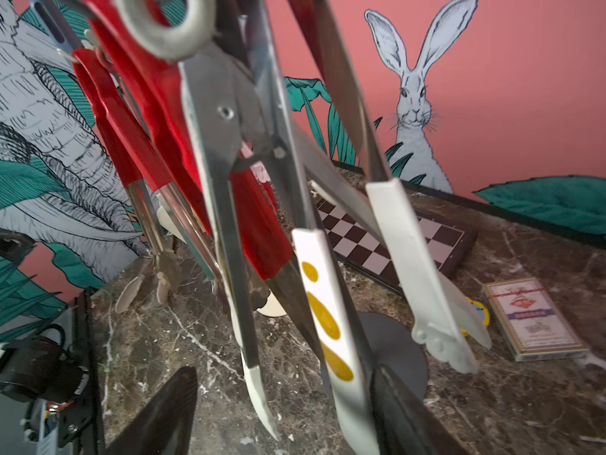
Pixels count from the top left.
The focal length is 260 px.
> Q: lateral offset of the checkered board at [449, 237] from the end effector's fingertips.
1) right: 264 mm
2) left: 264 mm
1)
> How far forward is the checkered board at [449, 237], measured from the fingertips along where the gripper points?
1) 145 mm
2) 101 mm
3) 207 mm
4) 296 mm
4)
> How far is the small box at [535, 328] from the end of the gripper fingers?
1) 2224 mm
2) 369 mm
3) 1222 mm
4) 672 mm
2)
